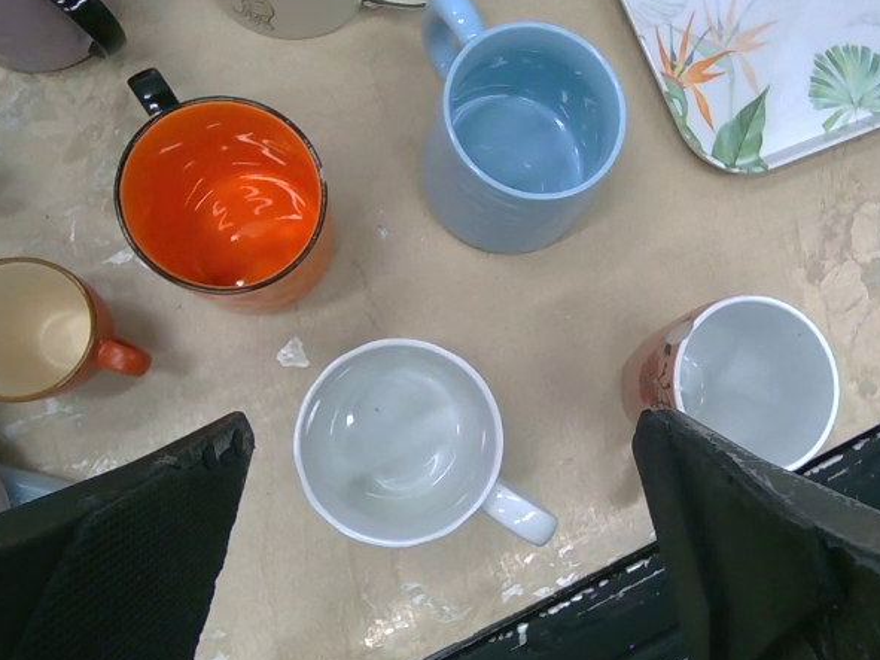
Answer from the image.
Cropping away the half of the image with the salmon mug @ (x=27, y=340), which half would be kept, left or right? Right
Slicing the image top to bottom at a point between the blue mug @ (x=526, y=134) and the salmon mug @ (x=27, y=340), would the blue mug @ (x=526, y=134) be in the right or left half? Right
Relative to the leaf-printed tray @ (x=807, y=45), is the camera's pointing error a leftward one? Yes
